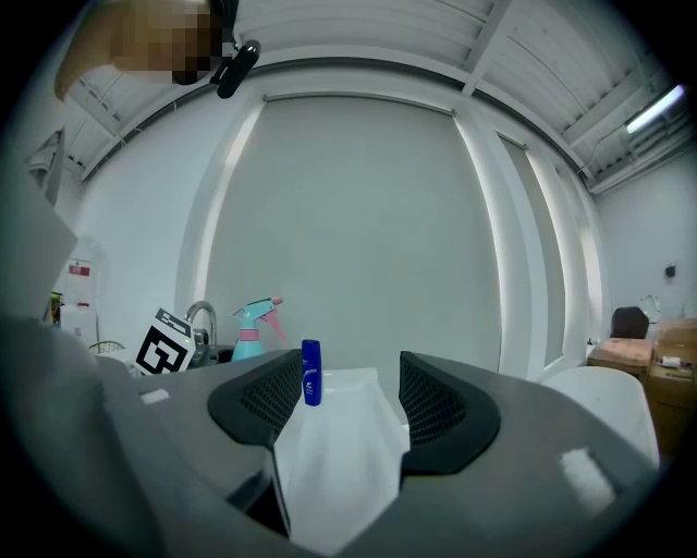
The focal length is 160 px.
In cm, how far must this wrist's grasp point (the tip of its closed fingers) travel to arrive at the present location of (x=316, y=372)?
33.0

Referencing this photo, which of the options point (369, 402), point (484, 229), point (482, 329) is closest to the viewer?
point (369, 402)

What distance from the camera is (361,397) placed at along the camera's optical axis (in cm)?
40.4

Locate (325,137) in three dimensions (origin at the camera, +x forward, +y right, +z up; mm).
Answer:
(787, -141, 794)

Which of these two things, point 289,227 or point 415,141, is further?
point 415,141

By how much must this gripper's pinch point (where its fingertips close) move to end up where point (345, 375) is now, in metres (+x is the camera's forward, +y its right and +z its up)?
(0.352, -0.004, -0.257)

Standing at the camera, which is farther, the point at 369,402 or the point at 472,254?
the point at 472,254

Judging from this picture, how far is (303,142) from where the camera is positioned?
30.47 inches

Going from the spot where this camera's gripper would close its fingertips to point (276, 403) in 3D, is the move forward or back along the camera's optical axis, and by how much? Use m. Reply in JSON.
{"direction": "back", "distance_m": 0.040}

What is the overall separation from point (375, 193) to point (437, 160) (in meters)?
0.52

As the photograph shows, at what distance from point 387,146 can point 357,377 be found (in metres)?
1.14

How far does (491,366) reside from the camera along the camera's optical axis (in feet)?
2.12

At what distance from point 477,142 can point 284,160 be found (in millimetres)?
1254

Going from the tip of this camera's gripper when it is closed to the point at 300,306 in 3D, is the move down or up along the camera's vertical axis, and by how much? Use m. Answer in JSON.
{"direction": "down", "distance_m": 0.076}

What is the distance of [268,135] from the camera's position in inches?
30.53

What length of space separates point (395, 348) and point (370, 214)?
23.55 inches

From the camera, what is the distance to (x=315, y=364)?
371mm

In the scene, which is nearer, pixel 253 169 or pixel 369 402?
pixel 369 402

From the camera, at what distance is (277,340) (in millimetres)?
605

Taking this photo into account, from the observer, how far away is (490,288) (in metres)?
0.71

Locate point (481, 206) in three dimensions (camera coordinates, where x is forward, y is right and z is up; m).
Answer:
(0.790, 0.796, 0.410)

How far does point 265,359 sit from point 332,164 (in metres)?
0.92

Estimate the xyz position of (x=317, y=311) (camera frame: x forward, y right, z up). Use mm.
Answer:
(640, -128, -145)

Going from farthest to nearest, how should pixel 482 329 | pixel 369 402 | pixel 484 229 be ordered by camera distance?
pixel 484 229 → pixel 482 329 → pixel 369 402

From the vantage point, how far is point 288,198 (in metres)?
0.71

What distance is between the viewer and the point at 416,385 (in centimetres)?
7.3

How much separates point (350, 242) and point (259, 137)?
0.91 meters
